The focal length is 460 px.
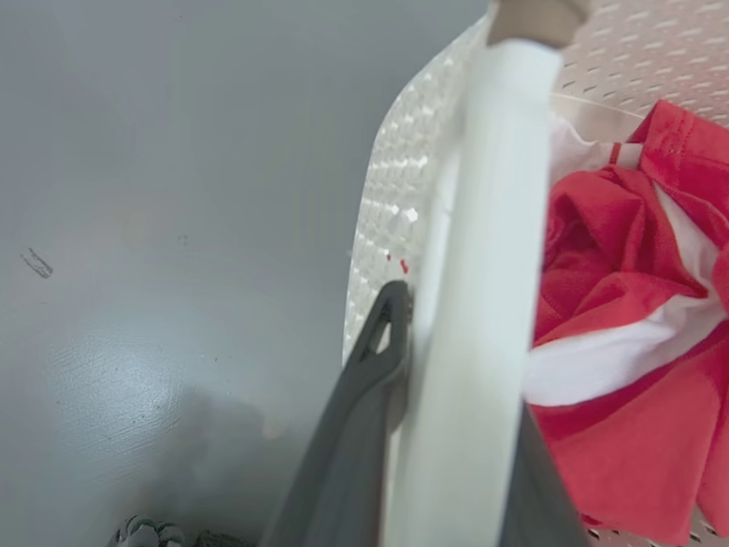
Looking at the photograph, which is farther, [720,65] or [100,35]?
[100,35]

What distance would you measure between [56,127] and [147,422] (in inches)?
9.10

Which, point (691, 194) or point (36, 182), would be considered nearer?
point (691, 194)

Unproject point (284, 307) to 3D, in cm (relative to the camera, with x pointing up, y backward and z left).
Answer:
(-2.8, -39.7, 6.7)

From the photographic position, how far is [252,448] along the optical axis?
0.42m

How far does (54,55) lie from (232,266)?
183mm

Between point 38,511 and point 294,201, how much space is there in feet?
1.05

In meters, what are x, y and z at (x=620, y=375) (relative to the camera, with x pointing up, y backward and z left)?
(-0.039, -0.166, -0.097)

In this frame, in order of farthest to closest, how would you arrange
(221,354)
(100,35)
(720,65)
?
1. (221,354)
2. (100,35)
3. (720,65)

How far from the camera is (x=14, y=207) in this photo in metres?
0.33

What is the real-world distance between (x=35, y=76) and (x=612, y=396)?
389 mm

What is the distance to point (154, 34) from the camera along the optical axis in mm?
326

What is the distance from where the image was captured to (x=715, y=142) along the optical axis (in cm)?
17.5

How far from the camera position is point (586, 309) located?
0.553 ft

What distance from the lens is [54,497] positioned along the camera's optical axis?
0.38 m

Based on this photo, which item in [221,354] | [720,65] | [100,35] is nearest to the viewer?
[720,65]

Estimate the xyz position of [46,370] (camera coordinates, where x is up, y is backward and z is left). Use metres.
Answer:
(-0.072, -0.360, 0.236)

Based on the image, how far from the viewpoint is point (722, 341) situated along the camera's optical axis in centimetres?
15.8

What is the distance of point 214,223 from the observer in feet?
1.21

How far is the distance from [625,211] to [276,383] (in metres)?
0.32

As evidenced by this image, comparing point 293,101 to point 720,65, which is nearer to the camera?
point 720,65

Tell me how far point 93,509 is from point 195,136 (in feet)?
1.03

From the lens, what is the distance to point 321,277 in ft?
1.30
